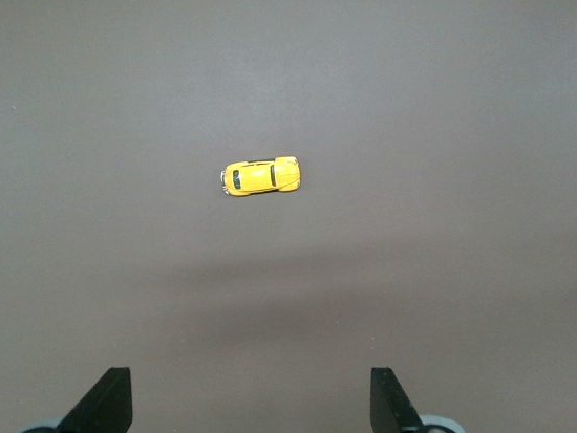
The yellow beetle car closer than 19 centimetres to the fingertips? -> No.
